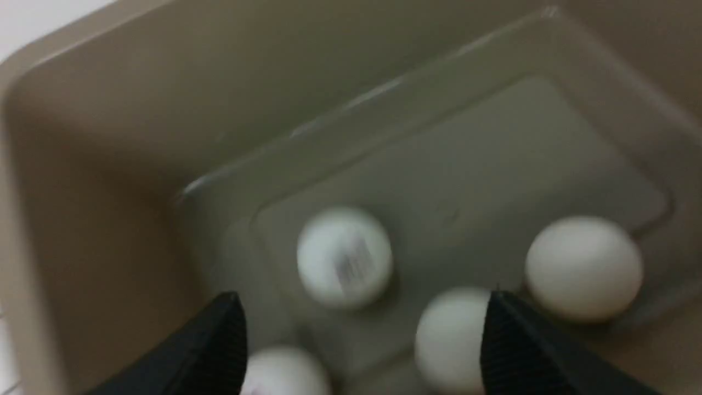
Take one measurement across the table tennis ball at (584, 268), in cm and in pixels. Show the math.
Real size ≈ 4.1 cm
Endpoints: (584, 217), (584, 321)
Size in pixels = 321 - 217 = 104 px
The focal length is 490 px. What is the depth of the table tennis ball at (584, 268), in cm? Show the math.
Distance from the camera = focal length × real size / size in pixels = 490 × 4.1 / 104 = 19.3 cm
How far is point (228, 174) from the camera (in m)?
0.242
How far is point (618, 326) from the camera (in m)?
0.188
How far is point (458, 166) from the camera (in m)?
0.227
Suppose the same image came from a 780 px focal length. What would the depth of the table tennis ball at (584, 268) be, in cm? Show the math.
Distance from the camera = focal length × real size / size in pixels = 780 × 4.1 / 104 = 30.7 cm
